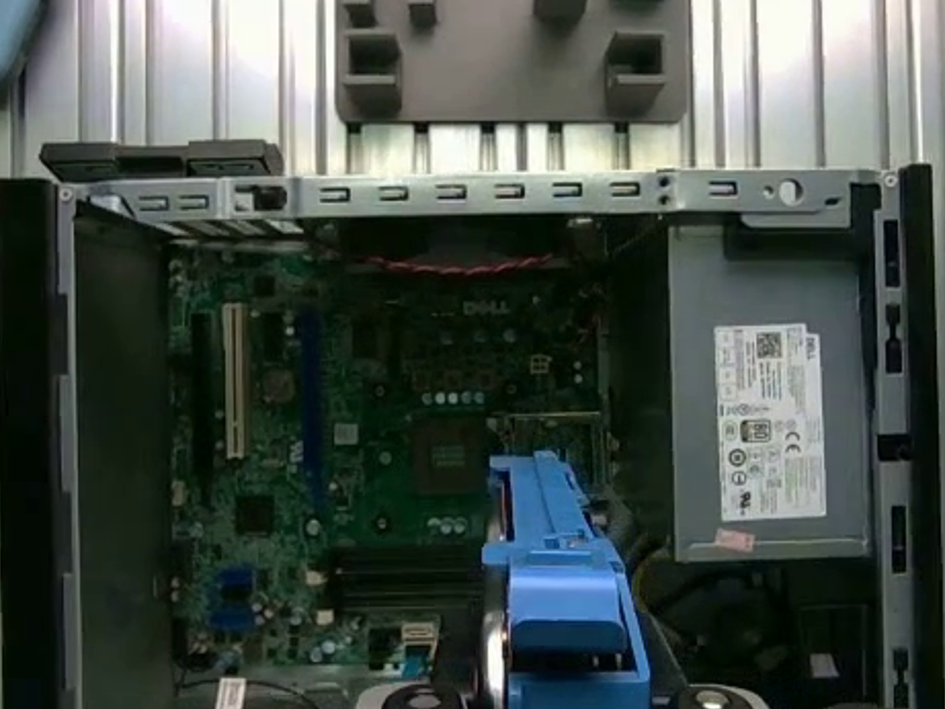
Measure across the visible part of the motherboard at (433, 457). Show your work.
Actual span ≈ 24.3 cm
Edges: (172, 461), (605, 456)
Span in the image = √((605 - 172)² + (461 - 456)²) = 433 px
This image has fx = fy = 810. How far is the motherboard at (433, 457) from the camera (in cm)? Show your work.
Depth = focal length · actual span / span in the image = 810 · 24.3 / 433 = 45.5 cm
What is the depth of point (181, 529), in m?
0.455
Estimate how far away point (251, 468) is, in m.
0.458
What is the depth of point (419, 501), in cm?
46.0
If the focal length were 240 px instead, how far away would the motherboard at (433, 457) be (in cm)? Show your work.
Depth = focal length · actual span / span in the image = 240 · 24.3 / 433 = 13.5 cm
